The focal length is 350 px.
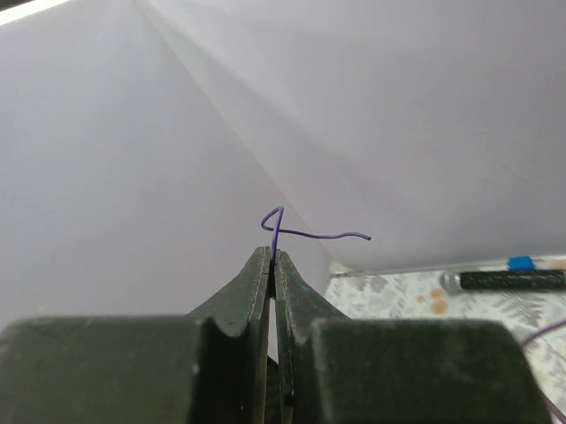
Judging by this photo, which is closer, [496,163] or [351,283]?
[496,163]

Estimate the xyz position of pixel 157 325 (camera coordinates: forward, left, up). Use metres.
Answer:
(0.033, 0.011, -0.011)

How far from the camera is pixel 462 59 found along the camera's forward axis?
55.6 cm

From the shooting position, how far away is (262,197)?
967 millimetres

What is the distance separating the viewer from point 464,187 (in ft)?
2.38

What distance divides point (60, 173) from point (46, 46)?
0.805ft

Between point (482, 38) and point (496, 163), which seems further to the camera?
point (496, 163)

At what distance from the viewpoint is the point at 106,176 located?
681mm

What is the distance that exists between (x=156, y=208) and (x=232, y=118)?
325 mm

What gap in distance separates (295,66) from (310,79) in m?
0.04

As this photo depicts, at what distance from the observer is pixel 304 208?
3.376 ft

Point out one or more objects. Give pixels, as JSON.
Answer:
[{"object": "purple wire", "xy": [305, 235]}]

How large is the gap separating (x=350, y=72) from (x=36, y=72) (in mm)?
582

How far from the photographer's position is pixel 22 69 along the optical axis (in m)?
0.61

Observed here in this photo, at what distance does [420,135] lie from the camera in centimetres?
69.3

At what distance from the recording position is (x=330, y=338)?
0.03 metres

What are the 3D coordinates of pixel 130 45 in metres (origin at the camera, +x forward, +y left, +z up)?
(0.763, 0.324, 0.378)

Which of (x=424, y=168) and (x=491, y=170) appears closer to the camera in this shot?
(x=491, y=170)
